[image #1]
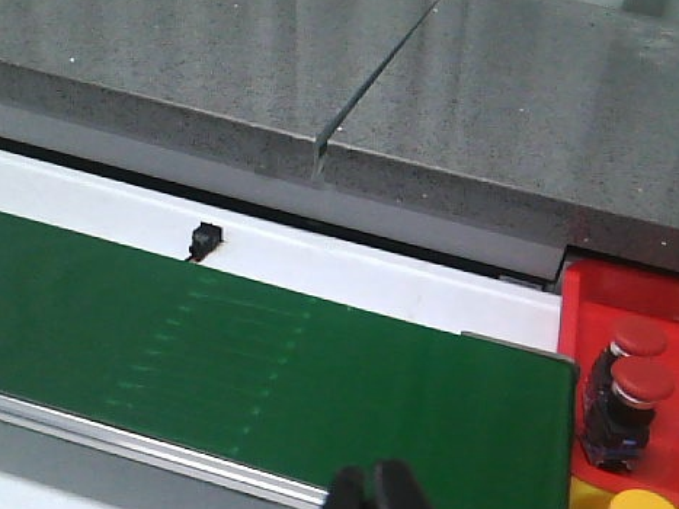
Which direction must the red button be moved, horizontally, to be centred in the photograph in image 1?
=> left
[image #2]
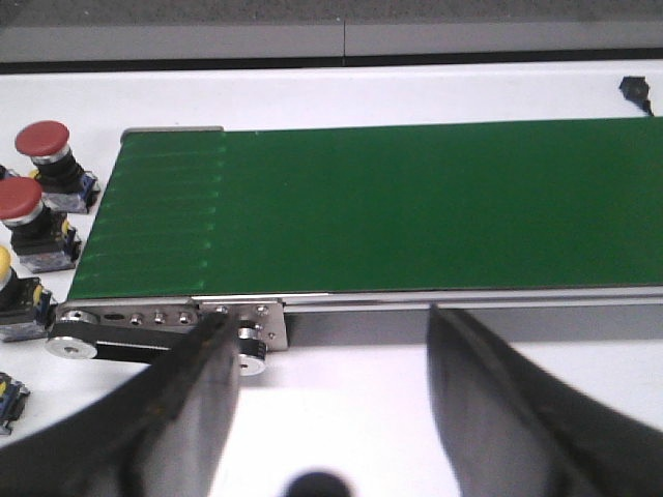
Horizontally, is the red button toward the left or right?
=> left
